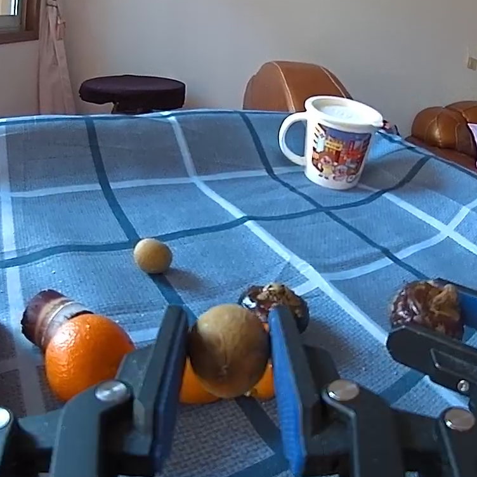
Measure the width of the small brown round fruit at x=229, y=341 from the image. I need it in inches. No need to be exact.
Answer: 1 inch.
